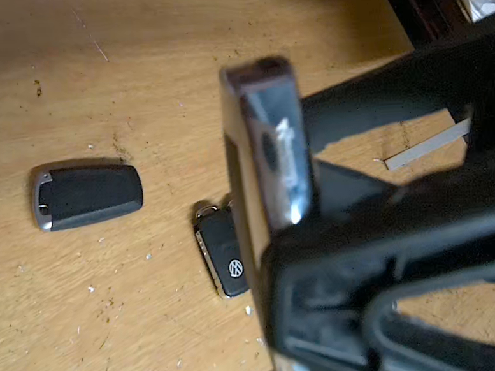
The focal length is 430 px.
Is the black key fob @ column 86, row 196 too wide for fingers limited to a 8 centimeters opening? Answer yes or no.
Answer: no
Horizontally speaking, does the black key fob @ column 86, row 196 need to move left or right to be in the middle of the image?
Answer: right
